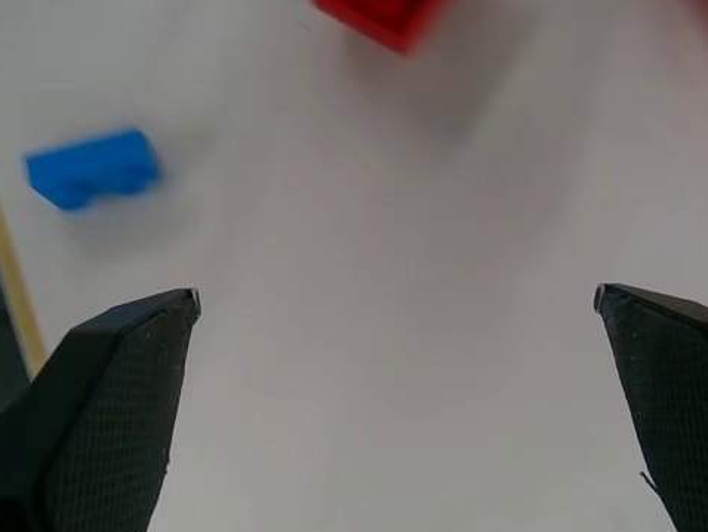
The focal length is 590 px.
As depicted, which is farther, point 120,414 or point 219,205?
point 219,205

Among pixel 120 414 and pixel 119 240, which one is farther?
pixel 119 240

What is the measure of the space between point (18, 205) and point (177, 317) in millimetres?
132

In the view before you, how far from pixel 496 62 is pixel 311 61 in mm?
64

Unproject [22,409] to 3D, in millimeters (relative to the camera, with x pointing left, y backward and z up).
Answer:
(38, -68, -16)

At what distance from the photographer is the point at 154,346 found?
0.278 feet

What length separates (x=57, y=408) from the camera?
0.211ft

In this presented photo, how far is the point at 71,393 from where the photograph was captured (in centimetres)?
6.5

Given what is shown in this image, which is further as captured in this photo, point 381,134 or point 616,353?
point 381,134

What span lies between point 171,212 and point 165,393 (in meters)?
0.11

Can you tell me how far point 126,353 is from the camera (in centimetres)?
7.4

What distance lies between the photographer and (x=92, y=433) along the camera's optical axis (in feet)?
0.21

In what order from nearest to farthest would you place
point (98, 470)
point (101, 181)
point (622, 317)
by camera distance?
point (98, 470) < point (622, 317) < point (101, 181)

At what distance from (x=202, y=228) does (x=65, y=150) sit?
0.05 m

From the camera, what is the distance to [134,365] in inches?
3.01

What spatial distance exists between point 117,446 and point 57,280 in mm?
137

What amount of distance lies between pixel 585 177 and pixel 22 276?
0.19 meters

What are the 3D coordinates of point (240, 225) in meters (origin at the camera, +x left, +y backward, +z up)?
(0.037, -0.192, 0.013)

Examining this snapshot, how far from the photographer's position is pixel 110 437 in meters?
0.07

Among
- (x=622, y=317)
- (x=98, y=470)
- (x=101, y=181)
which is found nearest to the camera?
(x=98, y=470)

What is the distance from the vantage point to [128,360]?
2.91 inches

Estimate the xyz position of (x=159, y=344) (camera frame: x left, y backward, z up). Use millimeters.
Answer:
(29, -87, -12)

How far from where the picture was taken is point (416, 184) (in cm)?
19.2
